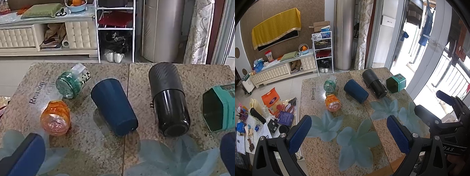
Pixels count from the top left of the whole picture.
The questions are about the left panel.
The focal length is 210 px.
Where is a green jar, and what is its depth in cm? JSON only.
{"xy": [72, 81], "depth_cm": 48.2}
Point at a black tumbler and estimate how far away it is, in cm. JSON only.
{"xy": [167, 102], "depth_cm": 42.1}
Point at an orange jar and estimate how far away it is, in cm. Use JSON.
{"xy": [55, 118], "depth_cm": 39.5}
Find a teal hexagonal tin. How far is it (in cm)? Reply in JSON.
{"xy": [229, 106], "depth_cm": 37.2}
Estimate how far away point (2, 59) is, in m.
1.924
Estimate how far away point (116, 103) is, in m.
0.421
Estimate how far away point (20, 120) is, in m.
0.447
